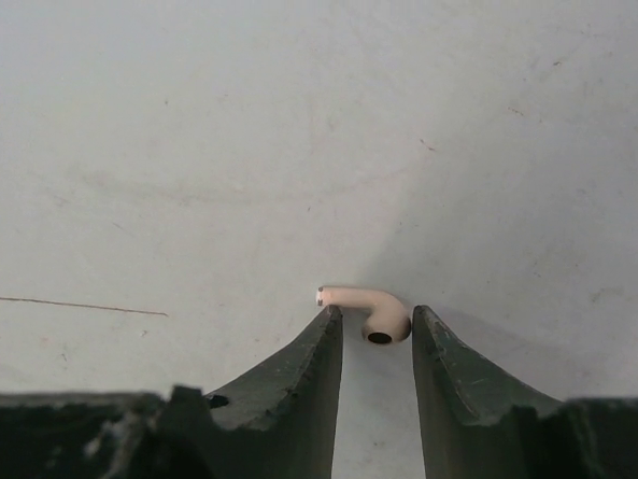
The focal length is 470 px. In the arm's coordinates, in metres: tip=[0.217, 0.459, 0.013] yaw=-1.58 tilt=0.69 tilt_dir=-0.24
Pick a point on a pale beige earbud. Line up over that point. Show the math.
Pale beige earbud: at (388, 310)
Going straight down, the gripper lands at: (374, 314)
Error right in the image ≈ 0.004 m
Error up in the image ≈ 0.001 m
Image right, in the arm's axes = (cos(yaw), sin(yaw)) = (cos(-1.58), sin(-1.58)) = (-0.009, -1.000)
Image up, in the arm's axes = (-sin(yaw), cos(yaw)) = (1.000, -0.009)
Move = error right × image right + error up × image up = 0.004 × (-0.009, -1.000) + 0.001 × (1.000, -0.009) = (0.001, -0.004) m
New position = tip + move = (0.217, 0.459) + (0.001, -0.004) = (0.218, 0.455) m
Length of the move = √(0.001² + (-0.004)²) = 0.004 m
Lined up to begin with (within 0.02 m)? 0.004 < 0.02, so yes
